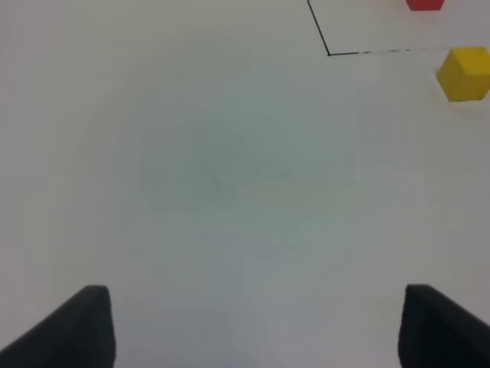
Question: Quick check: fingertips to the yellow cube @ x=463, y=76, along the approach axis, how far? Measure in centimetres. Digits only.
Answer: 36.7

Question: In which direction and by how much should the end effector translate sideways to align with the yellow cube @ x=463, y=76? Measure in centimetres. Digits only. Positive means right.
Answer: 21.1

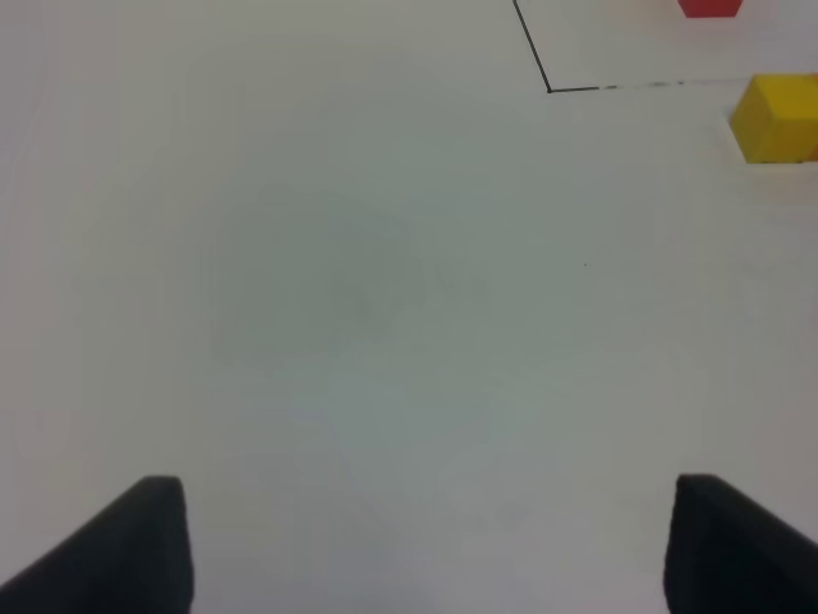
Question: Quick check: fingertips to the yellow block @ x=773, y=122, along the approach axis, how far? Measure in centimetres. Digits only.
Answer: 36.9

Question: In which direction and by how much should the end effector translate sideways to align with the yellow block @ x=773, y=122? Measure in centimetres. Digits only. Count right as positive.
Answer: 21.1

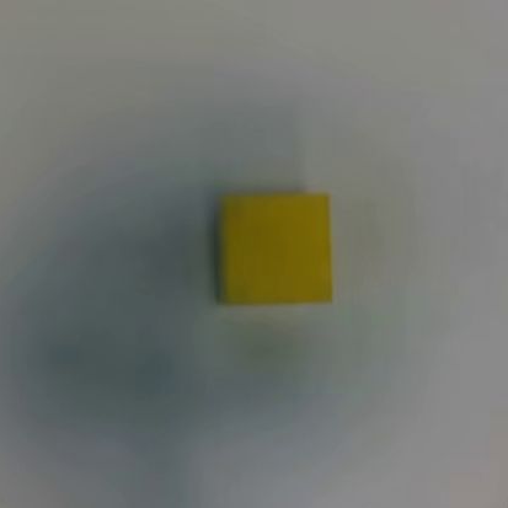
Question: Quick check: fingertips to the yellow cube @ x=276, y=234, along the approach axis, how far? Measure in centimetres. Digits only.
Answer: 15.9

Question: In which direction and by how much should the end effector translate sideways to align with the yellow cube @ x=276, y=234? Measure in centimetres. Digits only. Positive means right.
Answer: 1.8

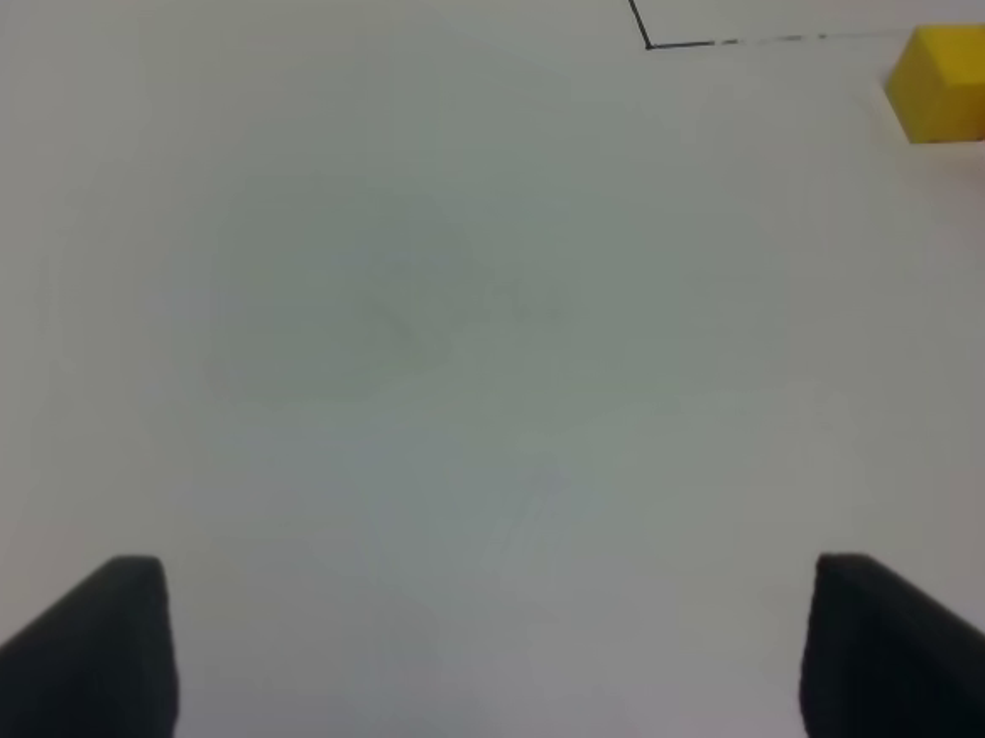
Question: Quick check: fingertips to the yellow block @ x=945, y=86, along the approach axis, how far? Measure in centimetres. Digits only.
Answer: 36.9

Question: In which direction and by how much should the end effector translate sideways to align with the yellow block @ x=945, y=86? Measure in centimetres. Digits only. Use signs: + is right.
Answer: 21.1

